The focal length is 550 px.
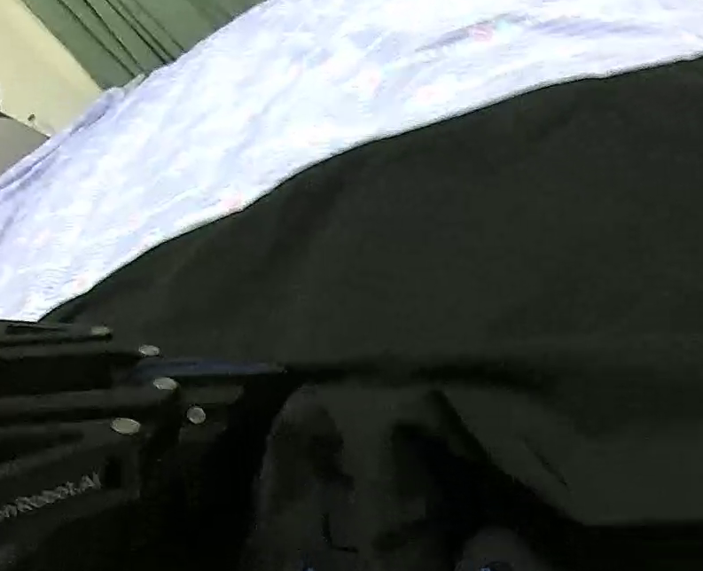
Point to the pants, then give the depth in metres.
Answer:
(609, 284), 0.163 metres

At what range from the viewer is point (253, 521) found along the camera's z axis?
6.38 inches

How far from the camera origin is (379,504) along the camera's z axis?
0.135 m

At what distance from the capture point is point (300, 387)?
0.183m

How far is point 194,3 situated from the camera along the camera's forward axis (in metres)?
1.991

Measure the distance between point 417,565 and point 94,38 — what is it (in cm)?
262.6

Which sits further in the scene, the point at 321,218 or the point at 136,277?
the point at 136,277

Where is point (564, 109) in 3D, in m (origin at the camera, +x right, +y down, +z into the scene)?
(0.094, -0.087, 0.233)

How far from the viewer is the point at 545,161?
0.217 meters

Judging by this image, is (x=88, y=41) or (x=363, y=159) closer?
(x=363, y=159)

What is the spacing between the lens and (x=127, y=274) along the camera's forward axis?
32.3cm

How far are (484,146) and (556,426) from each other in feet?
0.479

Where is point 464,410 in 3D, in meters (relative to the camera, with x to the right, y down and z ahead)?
(0.030, 0.033, 0.143)

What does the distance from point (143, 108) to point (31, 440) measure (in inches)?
32.42

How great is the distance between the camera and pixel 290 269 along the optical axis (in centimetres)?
25.1

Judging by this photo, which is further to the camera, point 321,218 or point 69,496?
point 321,218

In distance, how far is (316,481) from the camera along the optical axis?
0.153m

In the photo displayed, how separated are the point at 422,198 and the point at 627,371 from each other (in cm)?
12.5
